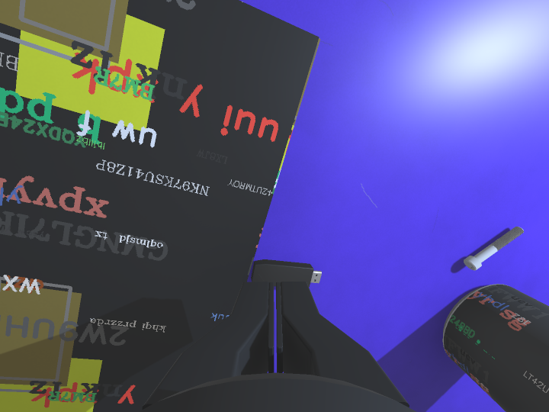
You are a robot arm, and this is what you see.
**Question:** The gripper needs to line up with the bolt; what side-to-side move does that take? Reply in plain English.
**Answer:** Something like 6.1 inches to the right.

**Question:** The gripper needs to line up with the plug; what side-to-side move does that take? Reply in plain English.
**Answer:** Something like 0.2 inches to the right.

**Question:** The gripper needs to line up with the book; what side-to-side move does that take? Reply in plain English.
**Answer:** Something like 2.3 inches to the left.

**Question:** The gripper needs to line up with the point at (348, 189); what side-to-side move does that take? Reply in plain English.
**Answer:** Something like 1.8 inches to the right.

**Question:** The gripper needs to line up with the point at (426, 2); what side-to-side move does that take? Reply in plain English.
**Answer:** Something like 3.1 inches to the right.

